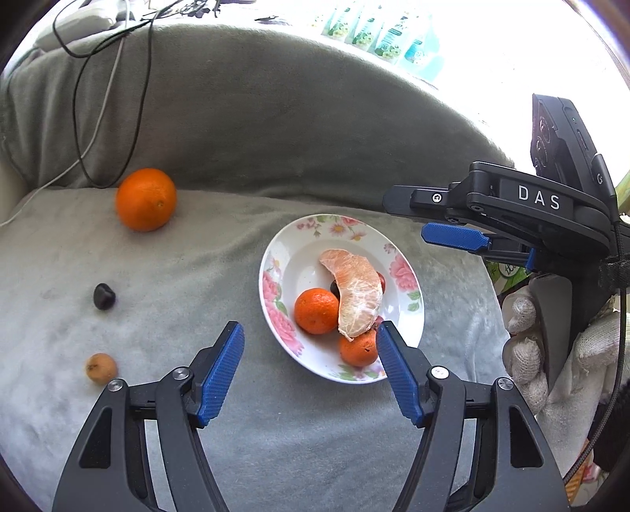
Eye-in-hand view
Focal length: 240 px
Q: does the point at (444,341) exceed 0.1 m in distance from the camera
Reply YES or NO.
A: YES.
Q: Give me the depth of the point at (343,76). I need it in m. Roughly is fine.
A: 0.19 m.
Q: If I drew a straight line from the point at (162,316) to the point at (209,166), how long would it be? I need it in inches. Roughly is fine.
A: 7 in.
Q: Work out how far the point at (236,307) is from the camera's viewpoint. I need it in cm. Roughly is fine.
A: 21 cm.
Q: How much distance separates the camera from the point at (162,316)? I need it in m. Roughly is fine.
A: 0.18 m.
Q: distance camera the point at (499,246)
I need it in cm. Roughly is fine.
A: 15 cm.
